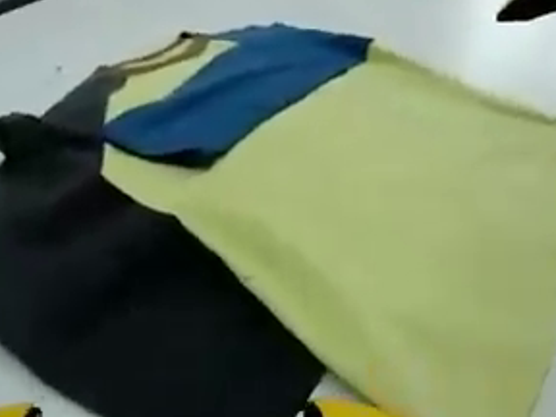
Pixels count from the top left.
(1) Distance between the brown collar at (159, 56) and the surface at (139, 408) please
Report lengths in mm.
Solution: 363mm
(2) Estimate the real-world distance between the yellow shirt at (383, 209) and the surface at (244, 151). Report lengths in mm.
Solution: 98mm
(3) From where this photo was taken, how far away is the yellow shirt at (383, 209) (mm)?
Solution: 233mm
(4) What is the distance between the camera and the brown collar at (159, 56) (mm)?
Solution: 401mm
